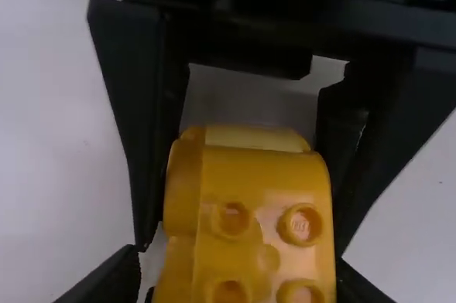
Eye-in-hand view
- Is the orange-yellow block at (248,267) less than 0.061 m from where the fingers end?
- yes
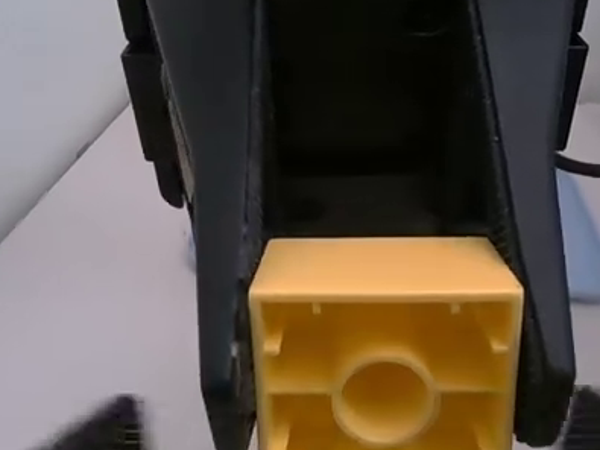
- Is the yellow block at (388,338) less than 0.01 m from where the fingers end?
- no
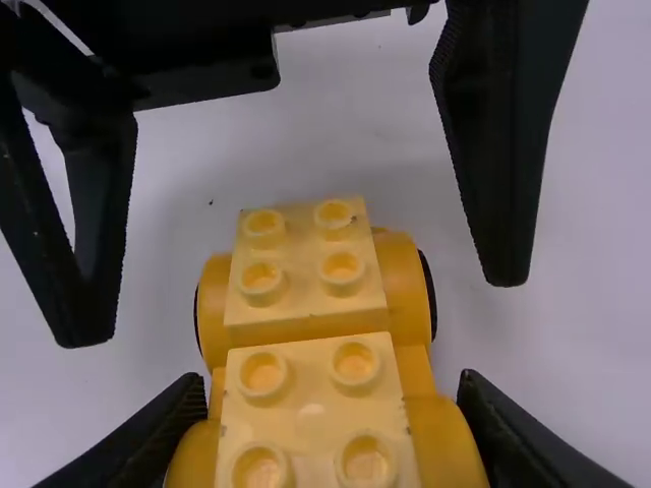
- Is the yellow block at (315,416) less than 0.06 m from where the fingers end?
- yes
